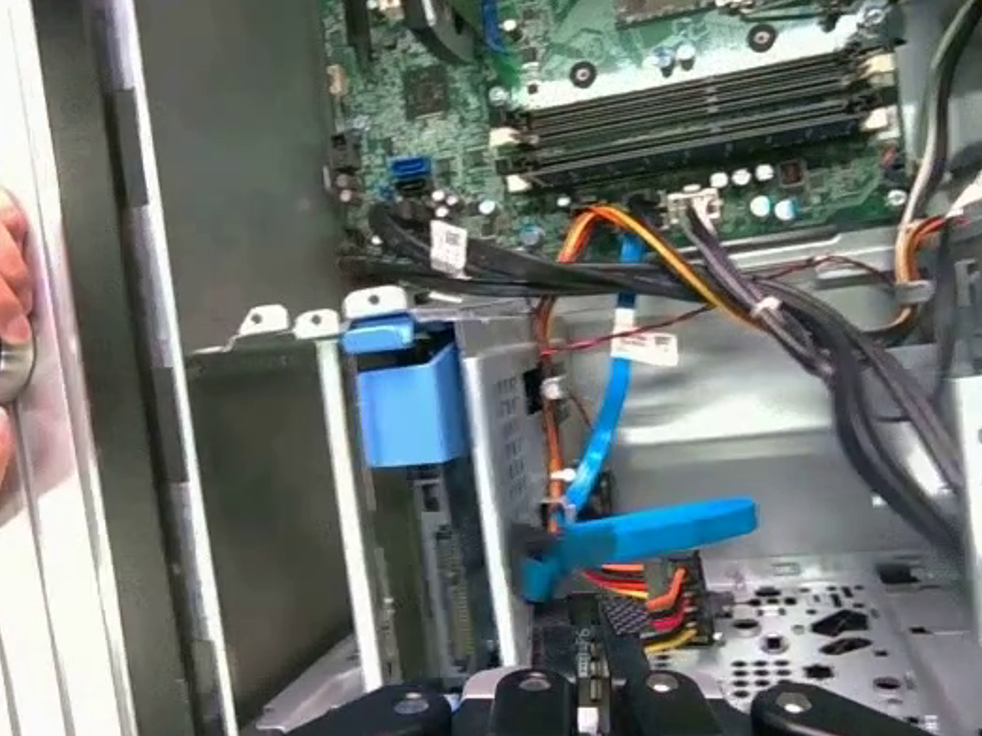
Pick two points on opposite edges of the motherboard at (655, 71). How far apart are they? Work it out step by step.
Real span ≈ 24.2 cm
Edges: (328, 71), (894, 71)
Span in the image = 894 − 328 = 566 px
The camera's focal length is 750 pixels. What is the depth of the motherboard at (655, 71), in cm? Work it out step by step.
Depth = focal length × real span / span in the image = 750 × 24.2 / 566 = 32.1 cm
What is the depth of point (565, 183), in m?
0.320
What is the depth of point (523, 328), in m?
0.270
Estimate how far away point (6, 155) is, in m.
0.422
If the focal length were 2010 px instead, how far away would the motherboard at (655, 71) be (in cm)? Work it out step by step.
Depth = focal length × real span / span in the image = 2010 × 24.2 / 566 = 85.9 cm
